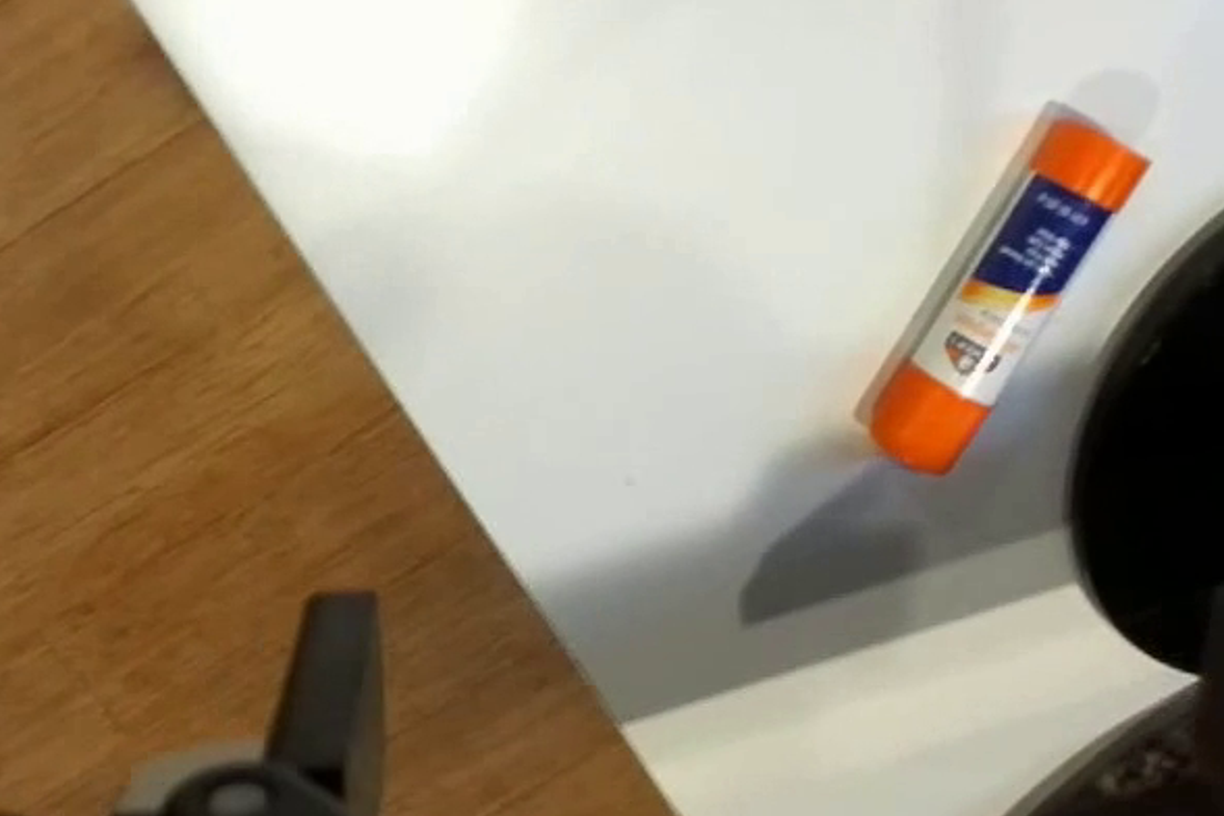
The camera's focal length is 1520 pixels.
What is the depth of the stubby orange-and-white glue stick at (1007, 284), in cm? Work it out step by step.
True size ≈ 10.4 cm
Edges: (896, 458), (1104, 135)
Size in the image = √((1104 − 896)² + (458 − 135)²) = 384 px
Distance from the camera = focal length × true size ÷ size in the image = 1520 × 10.4 ÷ 384 = 41.2 cm
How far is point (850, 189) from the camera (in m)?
0.425
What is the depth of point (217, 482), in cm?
127.1
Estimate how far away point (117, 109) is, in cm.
110.8
